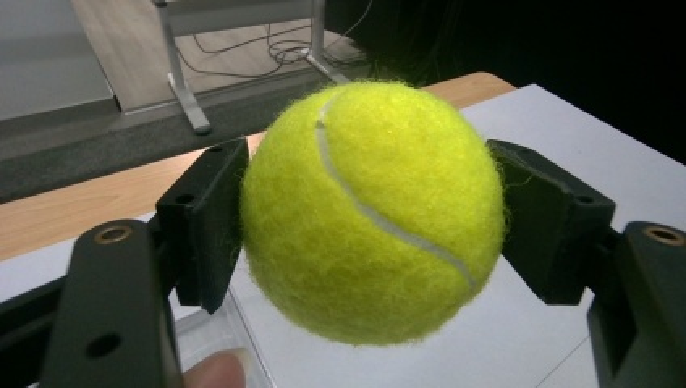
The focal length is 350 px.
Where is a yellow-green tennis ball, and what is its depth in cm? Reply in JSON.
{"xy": [372, 209], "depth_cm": 7.4}
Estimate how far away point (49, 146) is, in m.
1.38
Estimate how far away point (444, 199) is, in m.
0.08
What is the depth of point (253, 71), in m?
1.98
